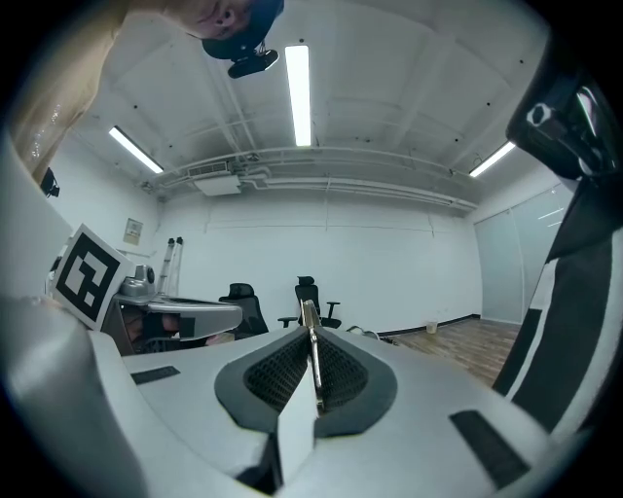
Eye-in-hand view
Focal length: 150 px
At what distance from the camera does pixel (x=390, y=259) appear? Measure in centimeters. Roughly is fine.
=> 260 cm
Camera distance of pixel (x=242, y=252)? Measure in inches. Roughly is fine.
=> 101 in
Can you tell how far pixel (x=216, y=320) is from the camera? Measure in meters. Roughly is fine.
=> 0.14 m
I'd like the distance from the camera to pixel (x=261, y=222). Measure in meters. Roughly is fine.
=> 2.68 m
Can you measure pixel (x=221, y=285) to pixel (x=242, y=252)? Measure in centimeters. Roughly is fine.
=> 75 cm
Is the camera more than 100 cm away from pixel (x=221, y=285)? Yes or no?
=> yes
